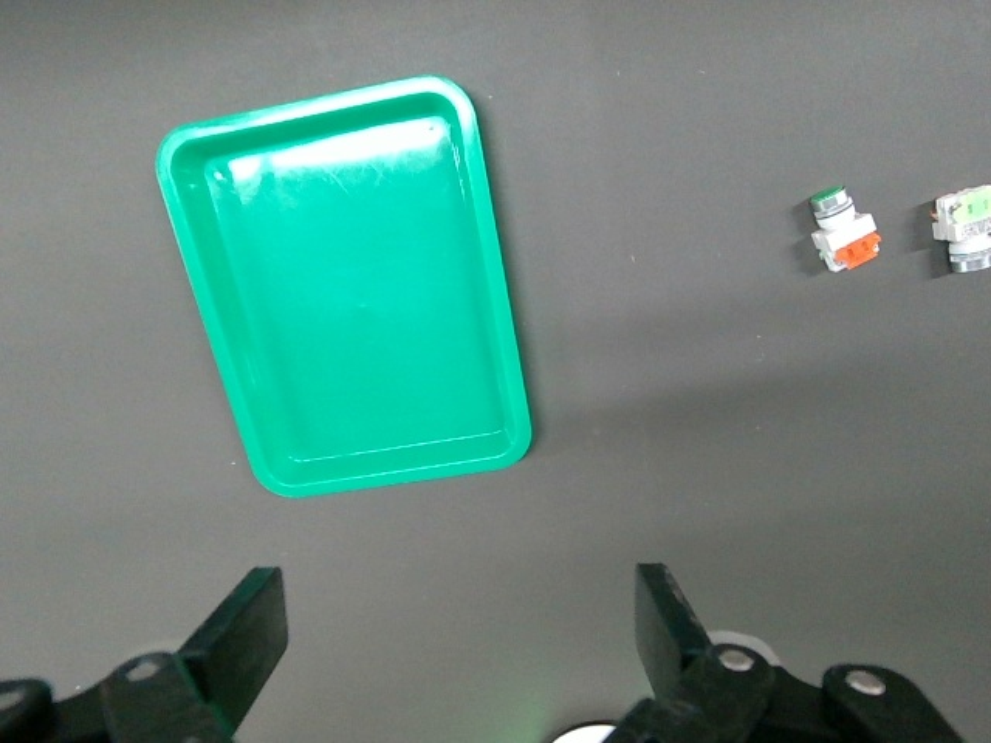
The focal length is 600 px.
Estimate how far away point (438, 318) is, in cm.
53.7
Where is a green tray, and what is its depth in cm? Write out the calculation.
Location: (349, 294)
Endpoints: (307, 99), (387, 485)
Apparent span = √((387 - 307)² + (485 - 99)²) = 394 px
Physical span ≈ 33.6 cm
Distance = focal length × physical span / apparent span = 600 × 33.6 / 394 = 51.2 cm
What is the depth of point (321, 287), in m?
0.534
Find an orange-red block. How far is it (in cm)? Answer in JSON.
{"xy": [844, 232], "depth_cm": 47.1}
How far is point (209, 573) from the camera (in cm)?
63.3
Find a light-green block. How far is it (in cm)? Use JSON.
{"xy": [968, 225], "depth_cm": 46.3}
